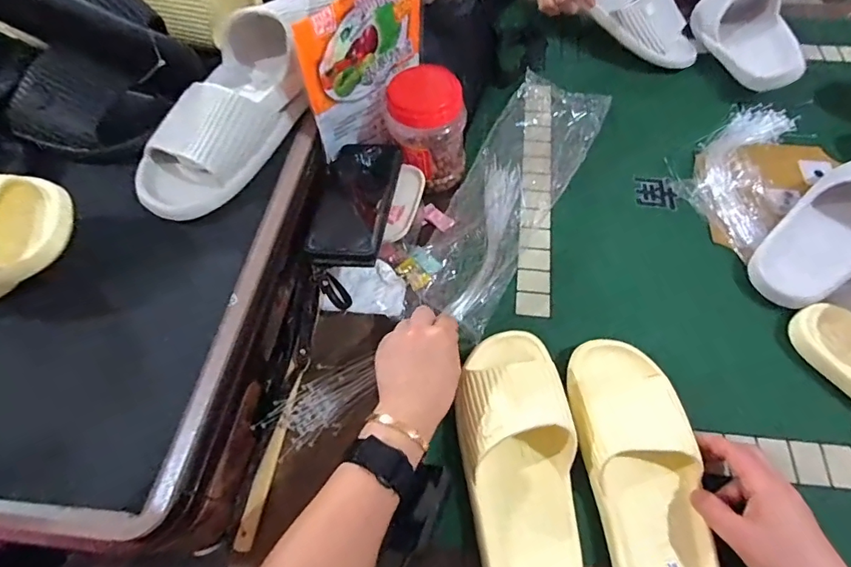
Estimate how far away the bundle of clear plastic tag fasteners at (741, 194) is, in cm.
63.8
